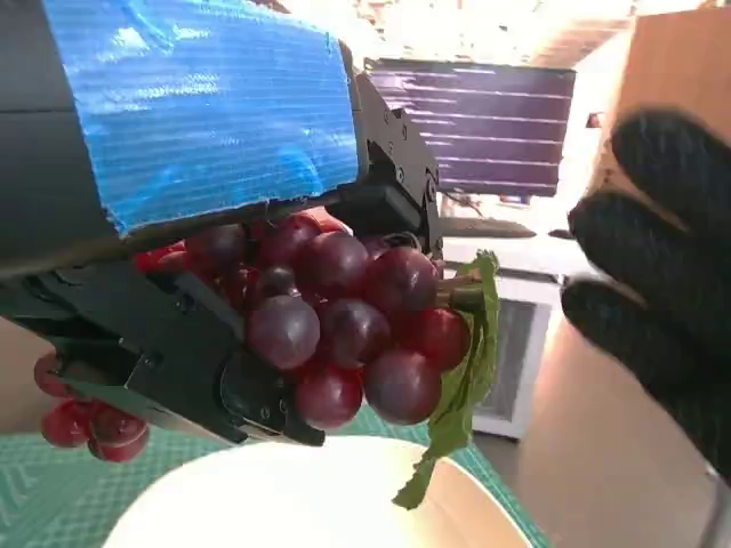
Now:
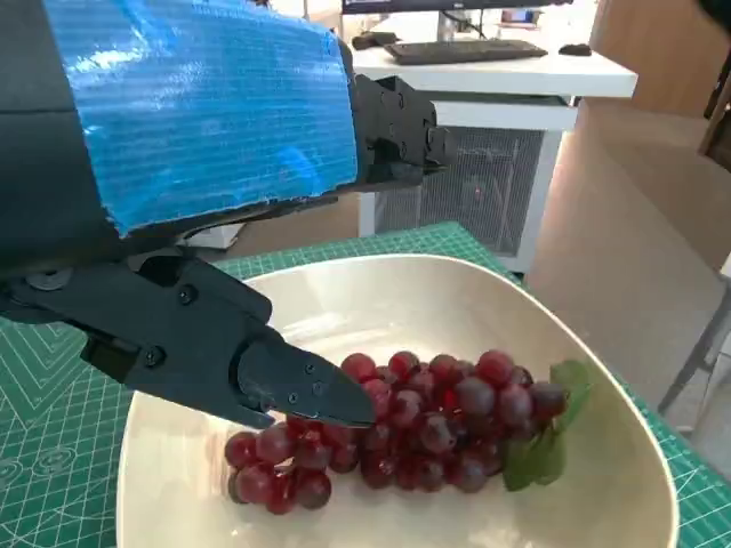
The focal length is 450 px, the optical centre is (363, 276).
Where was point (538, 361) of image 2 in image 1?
out of view
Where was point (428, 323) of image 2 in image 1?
[395, 512]
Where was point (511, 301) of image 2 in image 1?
[474, 500]
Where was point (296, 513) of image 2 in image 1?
out of view
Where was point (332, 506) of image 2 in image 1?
out of view
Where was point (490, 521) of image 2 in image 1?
out of view
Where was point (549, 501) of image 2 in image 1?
out of view
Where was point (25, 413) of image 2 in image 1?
out of view
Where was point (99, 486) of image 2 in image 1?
out of view
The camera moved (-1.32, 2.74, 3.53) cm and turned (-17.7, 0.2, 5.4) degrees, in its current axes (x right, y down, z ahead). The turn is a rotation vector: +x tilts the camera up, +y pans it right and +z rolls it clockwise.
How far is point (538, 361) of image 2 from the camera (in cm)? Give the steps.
Match in image 1: out of view, so can't triangulate
Depth by eye ≈ 26.6 cm
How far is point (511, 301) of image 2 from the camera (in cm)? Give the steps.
Match in image 1: (474, 500)
Lens distortion: small
Corrected for the turn = (474, 500) rotated by (17.7, -0.2, -5.4) degrees = (475, 336)
Disparity in x = 475 - 511 = -36 px
Pixels from centre = 475 - 363 = 112 px
Depth = (focal length × move right - pixels from centre × move ahead) / disparity = (450 × (-1.32) - 112 × 3.53) / (-36) = (-594 - 395.36) / (-36) = -989.36 / (-36) = 27.5 cm
